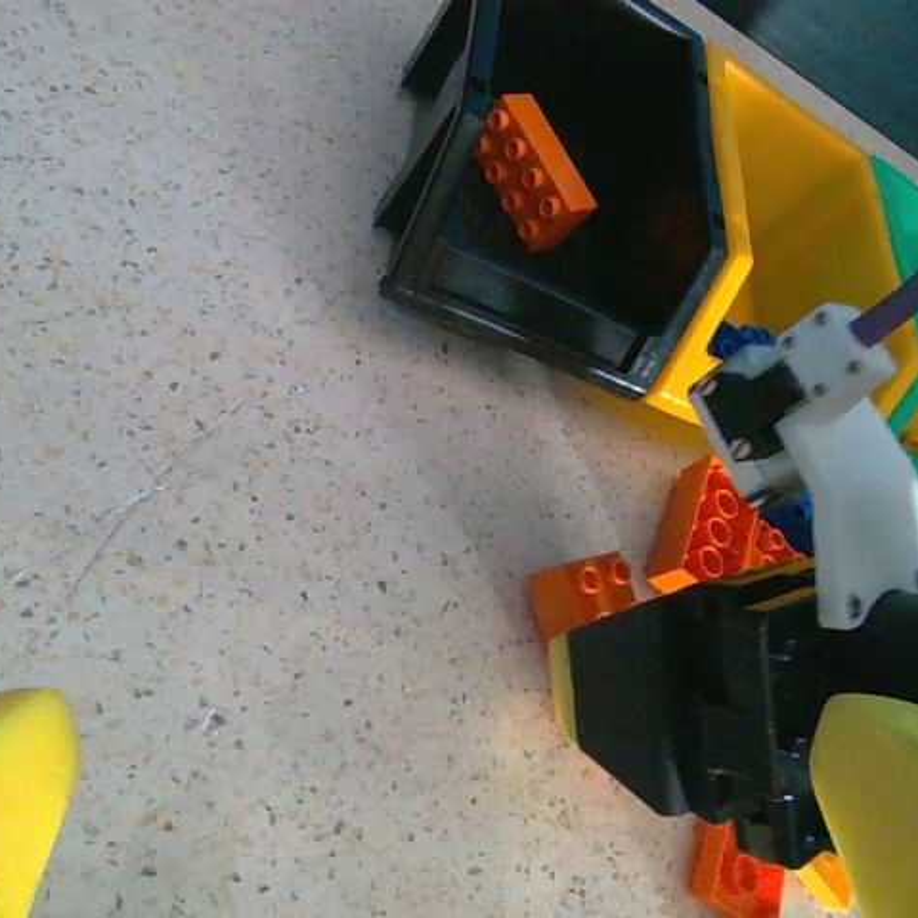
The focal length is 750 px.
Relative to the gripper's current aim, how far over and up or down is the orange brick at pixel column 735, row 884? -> Right 10 cm; down 18 cm
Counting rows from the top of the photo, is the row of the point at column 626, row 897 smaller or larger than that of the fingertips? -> Larger
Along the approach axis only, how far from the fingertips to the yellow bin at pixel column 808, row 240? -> ~35 cm
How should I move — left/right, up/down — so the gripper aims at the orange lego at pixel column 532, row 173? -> Right 4 cm; up 4 cm
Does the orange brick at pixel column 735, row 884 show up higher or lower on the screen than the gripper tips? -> Lower
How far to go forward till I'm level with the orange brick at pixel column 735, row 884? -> ~10 cm
